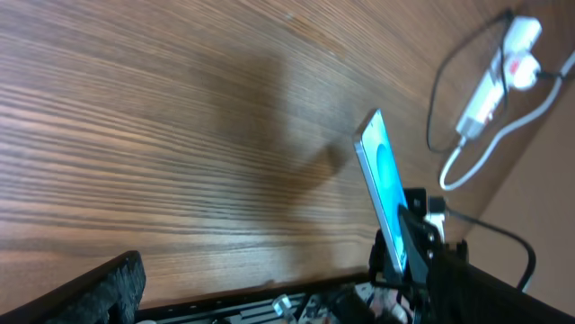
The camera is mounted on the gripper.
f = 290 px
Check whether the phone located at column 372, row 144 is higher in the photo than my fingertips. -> yes
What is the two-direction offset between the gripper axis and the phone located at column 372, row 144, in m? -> right by 0.070 m, down by 0.021 m
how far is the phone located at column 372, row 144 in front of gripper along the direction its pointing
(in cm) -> 15.4 cm
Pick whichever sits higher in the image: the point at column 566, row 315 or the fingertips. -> the fingertips
